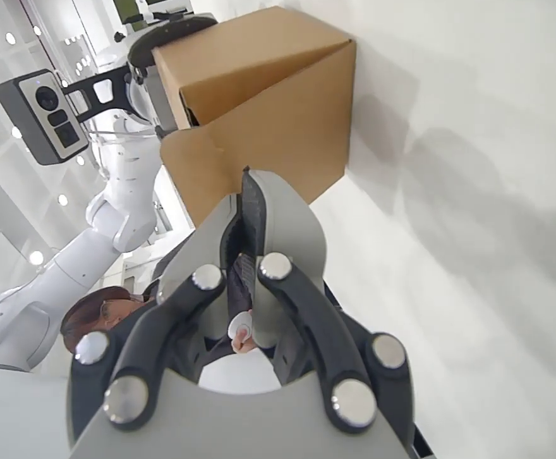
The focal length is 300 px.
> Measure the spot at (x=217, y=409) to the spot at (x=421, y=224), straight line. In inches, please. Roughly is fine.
approx. 4 inches
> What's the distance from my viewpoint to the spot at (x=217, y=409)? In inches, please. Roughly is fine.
approx. 2 inches
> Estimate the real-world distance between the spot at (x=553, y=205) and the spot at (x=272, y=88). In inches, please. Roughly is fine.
approx. 4 inches
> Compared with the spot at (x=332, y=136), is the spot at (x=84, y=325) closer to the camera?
no
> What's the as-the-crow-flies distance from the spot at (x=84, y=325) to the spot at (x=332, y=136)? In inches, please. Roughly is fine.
approx. 34 inches
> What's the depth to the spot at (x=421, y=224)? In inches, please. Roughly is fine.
approx. 5 inches
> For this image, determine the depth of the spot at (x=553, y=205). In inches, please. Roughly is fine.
approx. 3 inches
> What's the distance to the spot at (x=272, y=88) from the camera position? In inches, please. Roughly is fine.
approx. 4 inches
